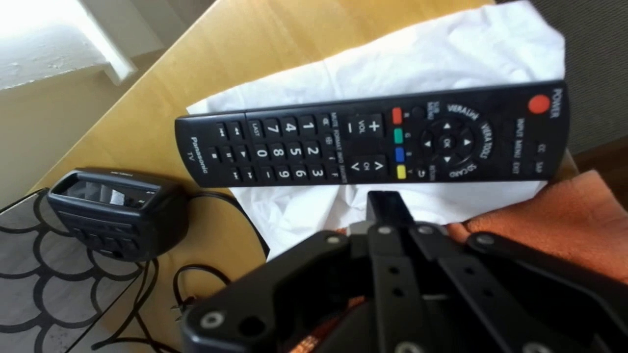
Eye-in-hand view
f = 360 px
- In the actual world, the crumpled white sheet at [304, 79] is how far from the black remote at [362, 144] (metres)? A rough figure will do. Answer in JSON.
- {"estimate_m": 0.05}
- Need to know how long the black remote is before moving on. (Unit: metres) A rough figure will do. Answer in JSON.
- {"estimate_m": 0.22}
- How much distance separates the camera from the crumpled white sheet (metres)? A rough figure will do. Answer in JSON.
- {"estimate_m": 0.21}
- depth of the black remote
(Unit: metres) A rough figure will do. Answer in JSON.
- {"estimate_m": 0.20}
